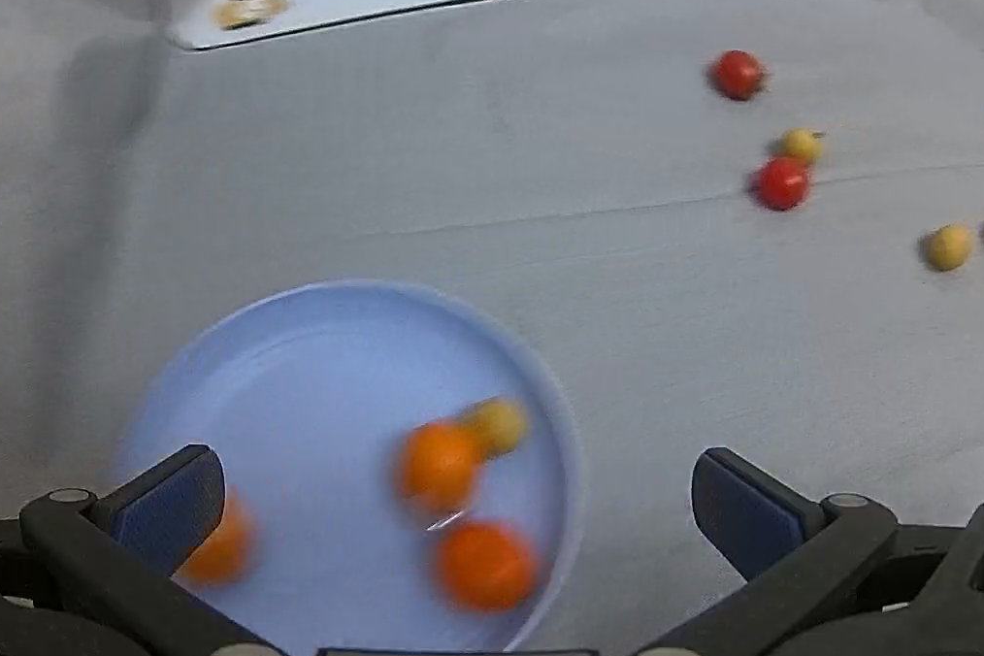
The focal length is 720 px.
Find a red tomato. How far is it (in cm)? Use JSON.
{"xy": [782, 184], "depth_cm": 37.8}
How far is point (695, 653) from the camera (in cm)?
6.1
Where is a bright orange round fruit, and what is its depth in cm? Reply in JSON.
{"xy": [485, 565], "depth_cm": 25.4}
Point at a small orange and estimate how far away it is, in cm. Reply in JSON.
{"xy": [442, 455], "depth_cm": 27.6}
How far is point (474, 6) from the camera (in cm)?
49.9
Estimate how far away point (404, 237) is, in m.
0.386
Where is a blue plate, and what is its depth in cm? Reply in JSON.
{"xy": [308, 390], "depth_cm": 32.3}
